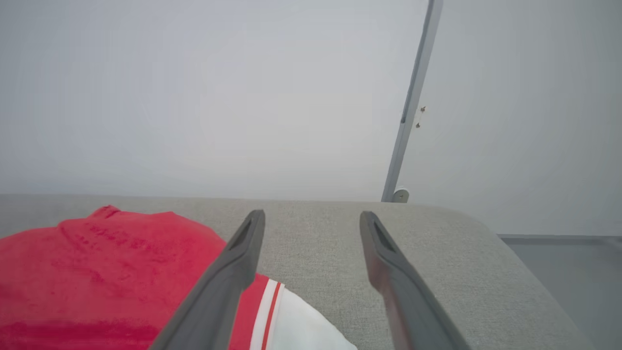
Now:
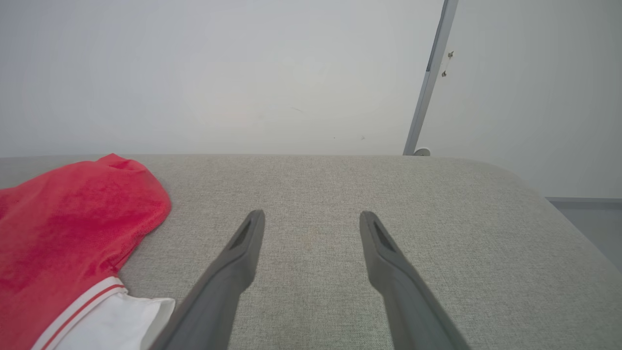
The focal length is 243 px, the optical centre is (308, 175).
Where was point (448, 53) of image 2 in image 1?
[420, 108]
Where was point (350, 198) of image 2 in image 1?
[325, 249]
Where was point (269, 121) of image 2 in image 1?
[256, 165]
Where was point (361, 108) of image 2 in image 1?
[342, 155]
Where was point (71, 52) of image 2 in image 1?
[71, 98]
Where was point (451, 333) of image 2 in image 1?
on the gripper
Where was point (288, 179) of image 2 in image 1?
[269, 229]
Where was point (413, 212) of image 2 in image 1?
hidden
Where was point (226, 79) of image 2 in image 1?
[217, 127]
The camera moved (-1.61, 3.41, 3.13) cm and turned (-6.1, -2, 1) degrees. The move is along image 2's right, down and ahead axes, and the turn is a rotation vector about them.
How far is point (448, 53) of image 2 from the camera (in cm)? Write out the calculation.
In image 1: (420, 108)
Lens distortion: small
Without the rotation = (420, 108) rotated by (6.1, 2, -1) degrees = (433, 76)
Parallax in y = 76 − 53 = 23 px
Pixels from centre = 76 − 175 = -99 px
Depth = (focal length × move down − pixels from centre × move ahead) ÷ parallax = (243 × 3.41 − (-99) × 3.13) ÷ 23 = (828.63 − (-309.87)) ÷ 23 = 1138.5 ÷ 23 = 49.5 cm
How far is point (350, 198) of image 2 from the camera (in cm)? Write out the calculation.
In image 1: (325, 249)
Lens distortion: small
Without the rotation = (325, 249) rotated by (6.1, 2, -1) degrees = (334, 221)
Parallax in y = 221 − 198 = 23 px
Pixels from centre = 221 − 175 = 46 px
Depth = (focal length × move down − pixels from centre × move ahead) ÷ parallax = (243 × 3.41 − 46 × 3.13) ÷ 23 = (828.63 − 143.98) ÷ 23 = 684.65 ÷ 23 = 29.8 cm
